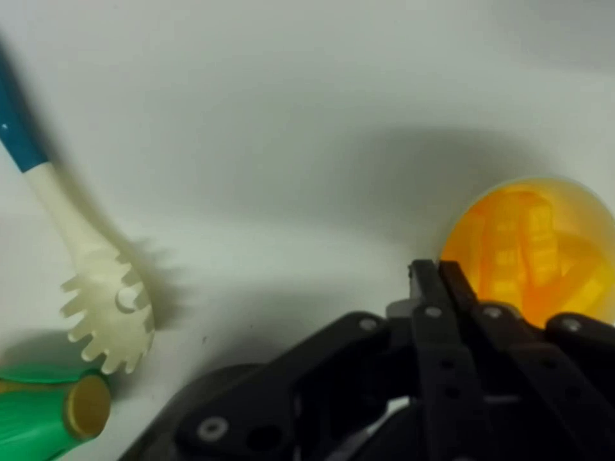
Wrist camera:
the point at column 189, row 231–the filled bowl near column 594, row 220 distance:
16.8 cm.
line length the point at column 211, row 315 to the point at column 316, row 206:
7.1 cm.
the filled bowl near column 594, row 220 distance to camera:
17.1 cm.
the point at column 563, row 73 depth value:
18.7 cm.
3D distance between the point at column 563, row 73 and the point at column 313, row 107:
10.5 cm.
